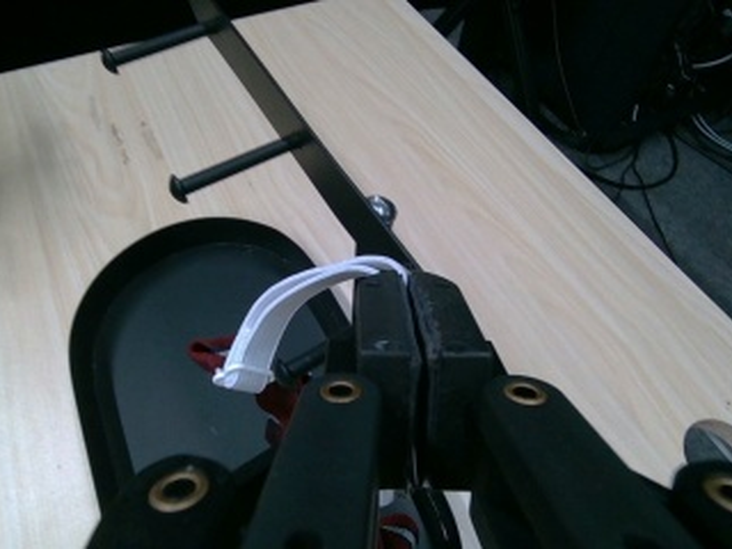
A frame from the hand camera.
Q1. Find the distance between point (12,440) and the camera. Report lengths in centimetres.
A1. 27.8 centimetres.

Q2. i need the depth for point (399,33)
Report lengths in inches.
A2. 20.3 inches.

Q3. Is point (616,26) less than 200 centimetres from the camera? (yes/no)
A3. Yes.

